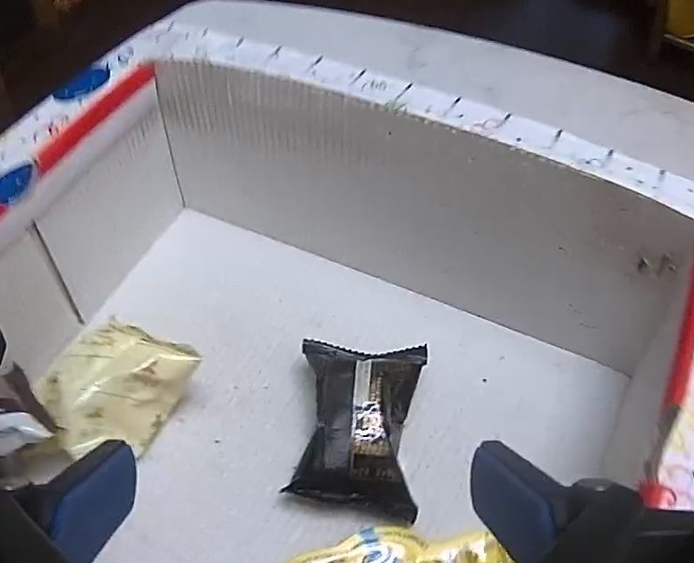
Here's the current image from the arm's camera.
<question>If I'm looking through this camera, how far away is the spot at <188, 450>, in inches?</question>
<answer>About 11.7 in.</answer>
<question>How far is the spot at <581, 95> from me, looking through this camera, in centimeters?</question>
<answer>About 46.9 cm.</answer>
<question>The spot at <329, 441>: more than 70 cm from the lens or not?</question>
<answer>No.</answer>
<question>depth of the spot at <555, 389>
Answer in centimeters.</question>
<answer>About 31.3 cm.</answer>
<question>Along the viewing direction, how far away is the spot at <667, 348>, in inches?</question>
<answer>About 8.8 in.</answer>
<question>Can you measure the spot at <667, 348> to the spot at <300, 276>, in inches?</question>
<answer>About 7.9 in.</answer>
